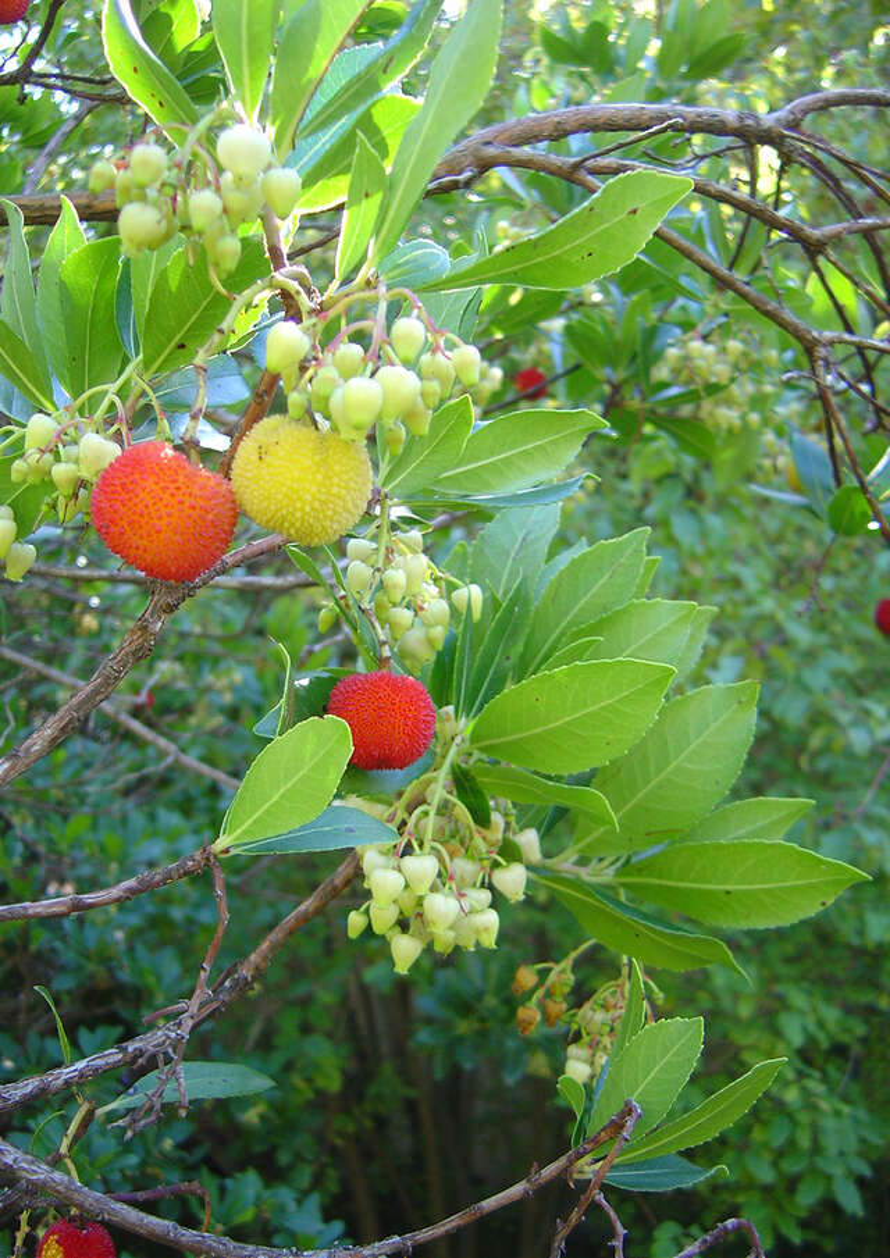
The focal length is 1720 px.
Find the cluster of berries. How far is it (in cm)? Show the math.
Location: (374, 378)
Edges: (269, 370), (499, 384)
Apparent size = sqrt((499 - 269)^2 + (384 - 370)^2) = 230 px
Real size: about 3.5 cm
Distance = focal length * real size / apparent size = 1720 * 3.5 / 230 = 26.2 cm
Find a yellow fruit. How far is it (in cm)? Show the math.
Location: (301, 480)
Edges: (235, 453), (365, 506)
Apparent size = sqrt((365 - 235)^2 + (506 - 453)^2) = 140 px
Real size: about 2.1 cm
Distance = focal length * real size / apparent size = 1720 * 2.1 / 140 = 25.8 cm
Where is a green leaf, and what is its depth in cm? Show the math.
Location: (580, 238)
Edges: (433, 288), (691, 185)
Apparent size = sqrt((691 - 433)^2 + (288 - 185)^2) = 278 px
Real size: about 4.3 cm
Distance = focal length * real size / apparent size = 1720 * 4.3 / 278 = 26.6 cm
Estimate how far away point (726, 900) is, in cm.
33.2
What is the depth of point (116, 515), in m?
0.26
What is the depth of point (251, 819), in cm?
28.6
